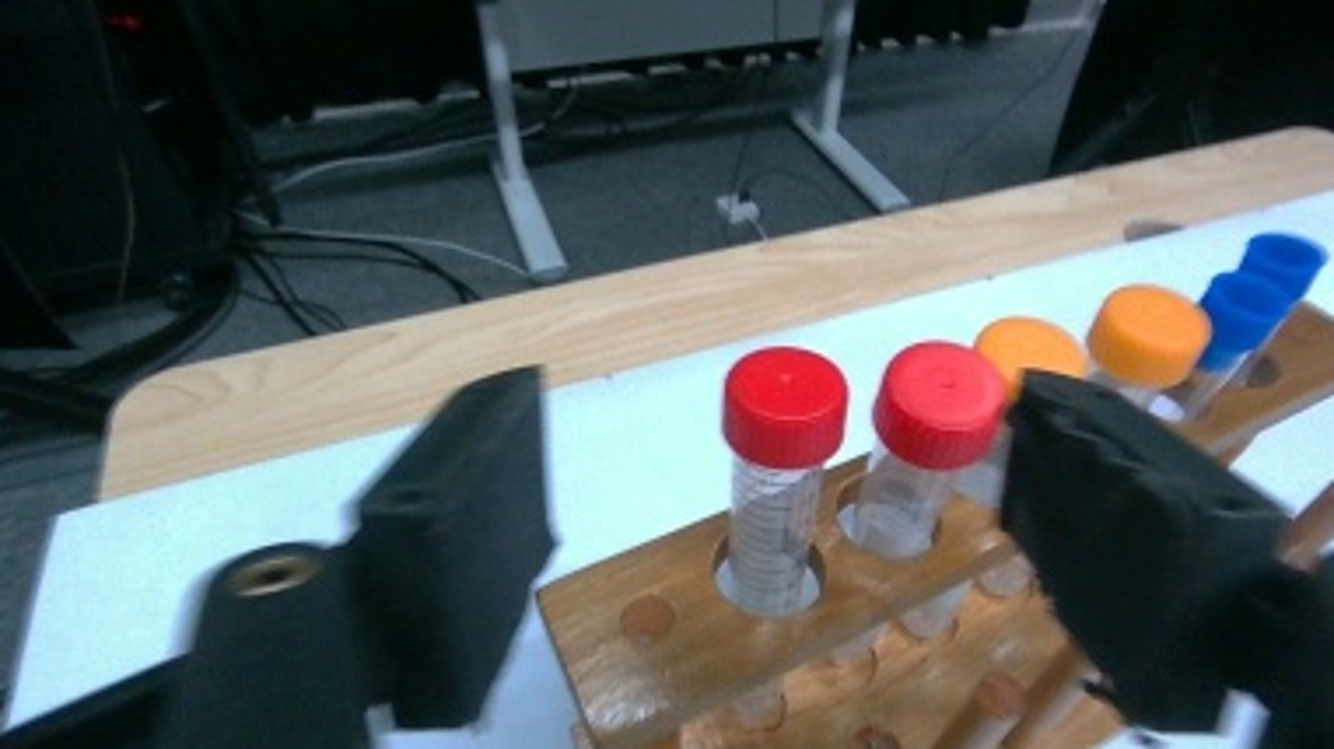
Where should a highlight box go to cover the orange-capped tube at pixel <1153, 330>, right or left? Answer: Right
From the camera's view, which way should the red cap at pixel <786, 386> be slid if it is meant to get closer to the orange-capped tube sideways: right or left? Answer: Right
